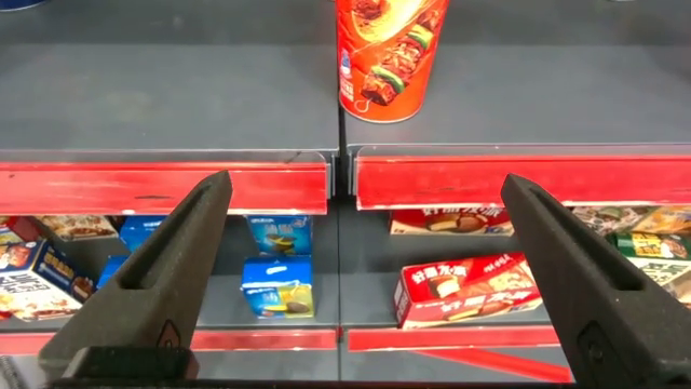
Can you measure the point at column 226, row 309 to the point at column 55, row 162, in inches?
16.3 inches
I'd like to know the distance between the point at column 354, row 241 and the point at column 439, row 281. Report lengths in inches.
8.2 inches
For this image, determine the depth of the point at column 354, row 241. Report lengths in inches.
27.0 inches
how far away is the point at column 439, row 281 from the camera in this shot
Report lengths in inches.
20.6 inches
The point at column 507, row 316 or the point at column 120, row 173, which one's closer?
the point at column 120, row 173
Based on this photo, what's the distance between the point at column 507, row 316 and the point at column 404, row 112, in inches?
18.7 inches
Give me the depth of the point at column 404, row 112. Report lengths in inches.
10.6 inches
